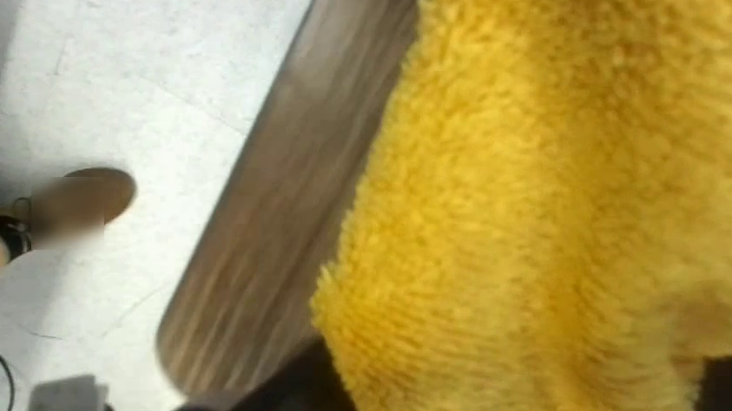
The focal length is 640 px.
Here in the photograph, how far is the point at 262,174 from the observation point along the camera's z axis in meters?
0.132

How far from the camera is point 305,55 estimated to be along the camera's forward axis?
4.87 inches

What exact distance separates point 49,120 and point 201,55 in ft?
0.882

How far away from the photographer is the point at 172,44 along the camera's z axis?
0.916m

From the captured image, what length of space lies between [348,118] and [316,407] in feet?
0.179

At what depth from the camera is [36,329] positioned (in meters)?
1.102

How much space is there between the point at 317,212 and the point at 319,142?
0.048ft

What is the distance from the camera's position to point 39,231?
966mm

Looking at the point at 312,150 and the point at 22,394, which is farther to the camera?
the point at 22,394

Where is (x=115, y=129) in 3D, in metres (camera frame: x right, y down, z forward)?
(-0.370, -0.111, 0.971)

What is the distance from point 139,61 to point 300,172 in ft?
2.888

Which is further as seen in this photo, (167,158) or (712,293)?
(167,158)

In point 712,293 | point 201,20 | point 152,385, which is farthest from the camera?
point 152,385

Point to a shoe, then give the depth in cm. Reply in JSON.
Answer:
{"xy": [88, 198], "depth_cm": 96.7}

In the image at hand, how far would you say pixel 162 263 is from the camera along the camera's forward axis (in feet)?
3.366

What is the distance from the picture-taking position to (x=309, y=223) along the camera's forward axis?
13.3 centimetres

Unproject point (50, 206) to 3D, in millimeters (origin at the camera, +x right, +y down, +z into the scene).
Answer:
(-462, 3, 964)

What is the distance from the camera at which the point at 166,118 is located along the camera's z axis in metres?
0.952
